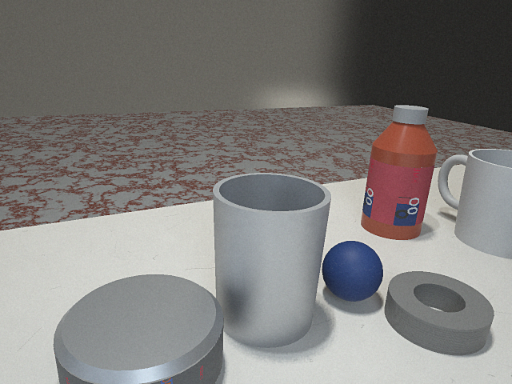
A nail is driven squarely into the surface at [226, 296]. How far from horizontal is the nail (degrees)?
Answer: 2 deg.
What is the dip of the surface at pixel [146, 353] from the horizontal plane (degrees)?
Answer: 0 deg.
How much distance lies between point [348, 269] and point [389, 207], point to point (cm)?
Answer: 13 cm.
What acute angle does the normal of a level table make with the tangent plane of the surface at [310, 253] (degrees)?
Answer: 2 deg.
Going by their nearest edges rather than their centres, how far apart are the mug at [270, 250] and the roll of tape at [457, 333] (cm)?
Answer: 5 cm.
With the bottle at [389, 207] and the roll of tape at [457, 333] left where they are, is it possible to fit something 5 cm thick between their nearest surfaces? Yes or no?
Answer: Yes.
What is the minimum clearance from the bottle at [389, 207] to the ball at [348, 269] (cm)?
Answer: 9 cm.
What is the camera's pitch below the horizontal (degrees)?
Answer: 20 deg.
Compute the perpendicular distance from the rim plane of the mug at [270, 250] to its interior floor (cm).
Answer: 9 cm.
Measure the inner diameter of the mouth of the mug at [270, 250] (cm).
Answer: 6 cm.
